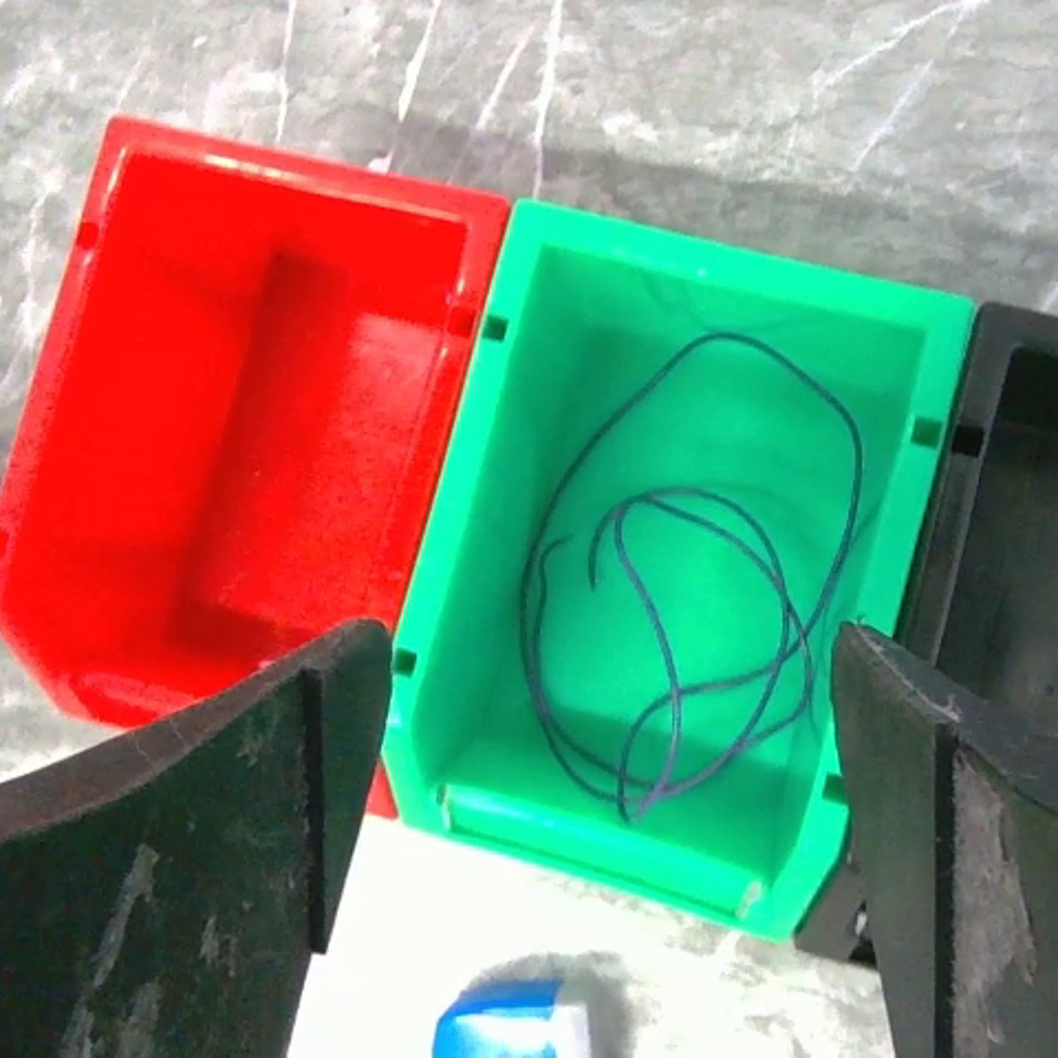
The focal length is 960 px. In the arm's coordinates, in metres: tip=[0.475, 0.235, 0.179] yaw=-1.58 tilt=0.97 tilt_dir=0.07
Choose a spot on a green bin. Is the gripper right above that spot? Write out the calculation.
Green bin: at (532, 351)
Going straight down, the gripper lands at: (691, 629)
Error right in the image ≈ -0.039 m
Error up in the image ≈ 0.077 m
Image right, in the arm's axes = (cos(yaw), sin(yaw)) = (cos(-1.58), sin(-1.58)) = (-0.009, -1.000)
Image up, in the arm's axes = (-sin(yaw), cos(yaw)) = (1.000, -0.009)
Move = error right × image right + error up × image up = -0.039 × (-0.009, -1.000) + 0.077 × (1.000, -0.009) = (0.077, 0.038) m
Target = tip + move = (0.475, 0.235) + (0.077, 0.038) = (0.552, 0.273) m
Length of the move = √(0.077² + 0.038²) = 0.086 m
Lined up (within 0.02 m)? 0.086 ≥ 0.02, so no
